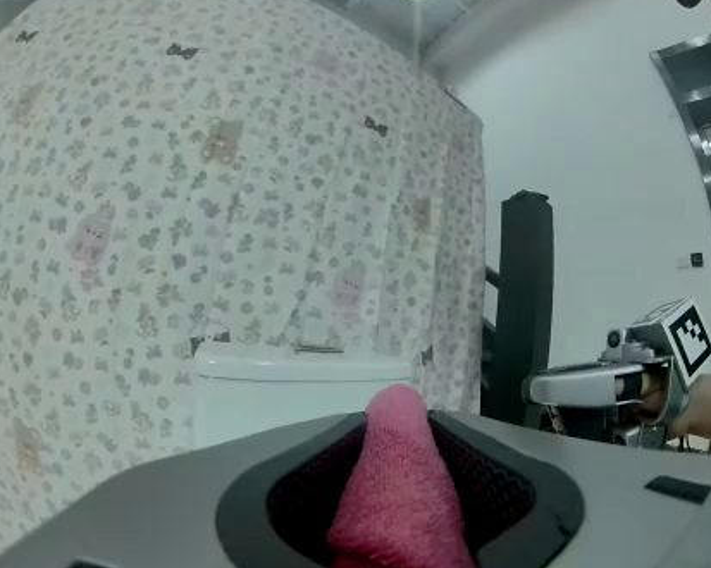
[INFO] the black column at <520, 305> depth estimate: 78.8 centimeters.
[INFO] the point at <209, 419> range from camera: 31.3 centimeters.
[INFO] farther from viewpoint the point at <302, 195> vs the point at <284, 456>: The point at <302, 195>.
